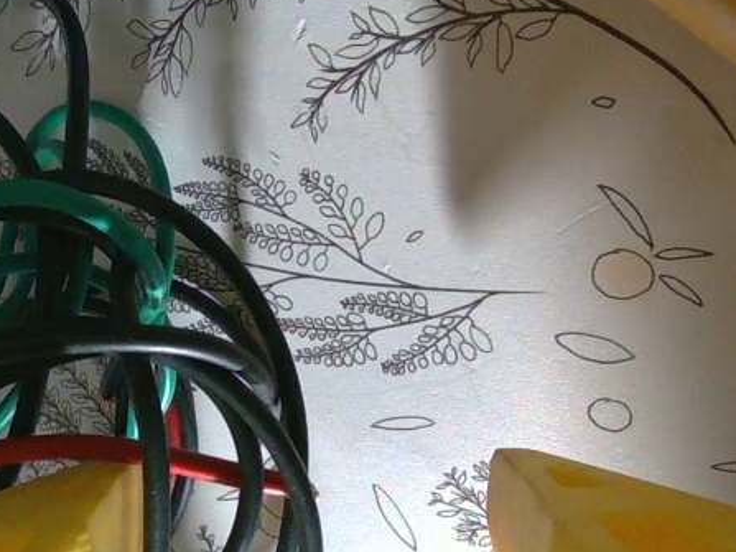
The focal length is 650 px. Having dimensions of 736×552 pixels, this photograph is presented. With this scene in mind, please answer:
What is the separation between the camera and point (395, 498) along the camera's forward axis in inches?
4.65

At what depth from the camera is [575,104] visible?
9.5 cm

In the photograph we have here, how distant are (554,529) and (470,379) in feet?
0.121

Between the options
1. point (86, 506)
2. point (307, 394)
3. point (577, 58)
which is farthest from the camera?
point (307, 394)

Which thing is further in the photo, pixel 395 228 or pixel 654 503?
pixel 395 228

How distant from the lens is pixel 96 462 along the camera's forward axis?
0.084m

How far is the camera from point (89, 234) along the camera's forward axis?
8.5cm

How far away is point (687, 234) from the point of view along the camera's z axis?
96 mm

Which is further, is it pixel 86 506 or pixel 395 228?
pixel 395 228

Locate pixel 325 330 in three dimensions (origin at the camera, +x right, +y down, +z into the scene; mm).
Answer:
(-8, 9, 113)

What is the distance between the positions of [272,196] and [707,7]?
0.228 feet

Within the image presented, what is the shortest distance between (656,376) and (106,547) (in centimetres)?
8.1

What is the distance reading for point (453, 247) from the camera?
10.4 cm

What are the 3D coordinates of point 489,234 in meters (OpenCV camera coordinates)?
(0.019, -0.007, 0.103)

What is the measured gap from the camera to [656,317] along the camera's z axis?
0.100 metres

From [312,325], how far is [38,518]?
0.179 ft

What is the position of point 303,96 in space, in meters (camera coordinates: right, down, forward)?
(-0.011, -0.030, 0.104)

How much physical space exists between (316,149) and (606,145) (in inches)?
1.74

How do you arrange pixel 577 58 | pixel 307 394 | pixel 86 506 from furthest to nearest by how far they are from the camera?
pixel 307 394
pixel 577 58
pixel 86 506

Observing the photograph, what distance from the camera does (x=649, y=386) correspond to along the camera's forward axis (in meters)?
0.103

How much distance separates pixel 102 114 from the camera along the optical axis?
112mm

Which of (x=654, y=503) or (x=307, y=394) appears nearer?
(x=654, y=503)
